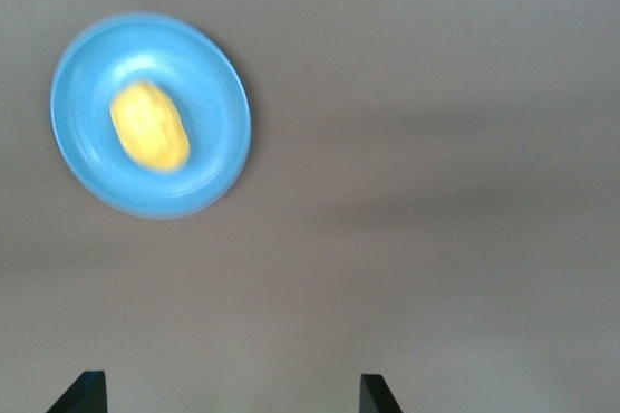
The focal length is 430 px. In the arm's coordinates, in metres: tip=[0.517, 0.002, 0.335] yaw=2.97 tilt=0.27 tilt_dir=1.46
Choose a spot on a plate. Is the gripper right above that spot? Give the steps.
Plate: at (155, 48)
Spot straight below the gripper: (247, 164)
Gap right in the image ≈ -0.087 m
Gap up in the image ≈ 0.120 m
Image right, in the arm's axes = (cos(yaw), sin(yaw)) = (cos(2.97), sin(2.97)) = (-0.985, 0.171)
Image up, in the arm's axes = (-sin(yaw), cos(yaw)) = (-0.171, -0.985)
Move = gap right · image right + gap up · image up = -0.087 · (-0.985, 0.171) + 0.120 · (-0.171, -0.985) = (0.065, -0.133) m
New position = tip + move = (0.517, 0.002) + (0.065, -0.133) = (0.582, -0.131) m
Distance to move = √(0.065² + (-0.133)²) = 0.148 m
Lined up (within 0.02 m)? 0.148 ≥ 0.02, so no
